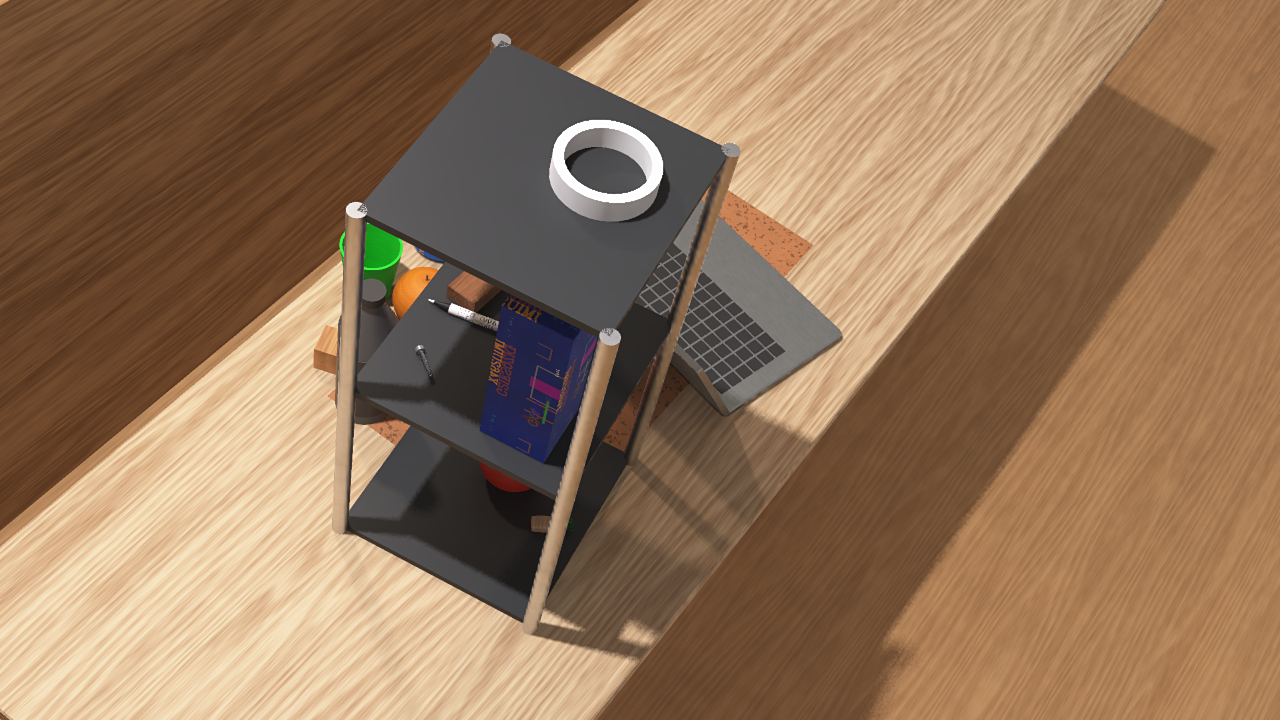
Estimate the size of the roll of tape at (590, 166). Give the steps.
Actual size ≈ 9.2 cm
Opposite edges: (552, 158), (659, 182)
Size in pixels = √((659 - 552)² + (182 - 158)²) = 110 px
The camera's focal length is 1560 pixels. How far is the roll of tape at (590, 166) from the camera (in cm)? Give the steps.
Distance from the camera = focal length × actual size / size in pixels = 1560 × 9.2 / 110 = 130.5 cm
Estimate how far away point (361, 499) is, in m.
1.695
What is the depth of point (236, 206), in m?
2.301
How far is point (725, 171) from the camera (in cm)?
139.6
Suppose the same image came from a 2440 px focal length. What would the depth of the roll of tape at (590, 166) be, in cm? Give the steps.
Distance from the camera = focal length × actual size / size in pixels = 2440 × 9.2 / 110 = 204.1 cm
